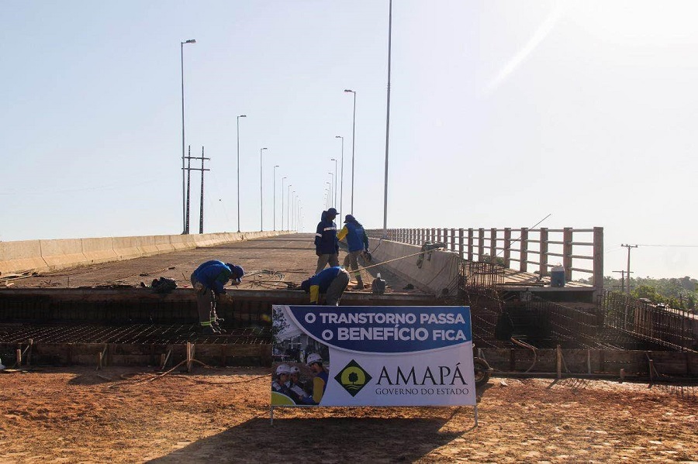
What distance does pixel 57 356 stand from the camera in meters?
11.1

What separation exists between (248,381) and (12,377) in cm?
335

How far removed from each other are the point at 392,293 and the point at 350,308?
877 cm

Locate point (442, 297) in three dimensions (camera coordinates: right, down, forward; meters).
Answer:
(2.00, 1.41, 15.29)

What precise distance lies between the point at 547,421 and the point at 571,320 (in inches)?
271

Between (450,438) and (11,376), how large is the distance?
21.8 ft

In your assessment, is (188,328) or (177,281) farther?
(177,281)

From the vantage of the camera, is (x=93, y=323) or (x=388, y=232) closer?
(x=93, y=323)

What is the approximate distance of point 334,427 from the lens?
7.44 metres

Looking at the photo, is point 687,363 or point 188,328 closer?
point 687,363

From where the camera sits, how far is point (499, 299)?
536 inches

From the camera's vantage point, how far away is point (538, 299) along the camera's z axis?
15.3m

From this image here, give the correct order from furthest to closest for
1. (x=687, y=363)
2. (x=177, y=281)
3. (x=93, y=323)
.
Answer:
1. (x=177, y=281)
2. (x=93, y=323)
3. (x=687, y=363)

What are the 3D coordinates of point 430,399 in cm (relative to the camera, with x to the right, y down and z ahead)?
(88, 182, 774)

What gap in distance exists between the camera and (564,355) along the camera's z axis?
35.3 feet

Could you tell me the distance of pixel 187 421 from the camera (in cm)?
755

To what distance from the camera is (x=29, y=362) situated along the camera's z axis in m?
11.1

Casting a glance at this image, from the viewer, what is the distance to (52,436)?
6.95 m

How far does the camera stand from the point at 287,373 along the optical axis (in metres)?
7.71

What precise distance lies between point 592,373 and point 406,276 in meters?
11.9

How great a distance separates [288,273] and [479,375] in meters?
13.6

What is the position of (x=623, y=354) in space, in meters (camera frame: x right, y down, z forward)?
(4.06, 1.81, 10.56)

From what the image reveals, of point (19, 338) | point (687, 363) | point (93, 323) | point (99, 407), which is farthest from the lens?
point (93, 323)
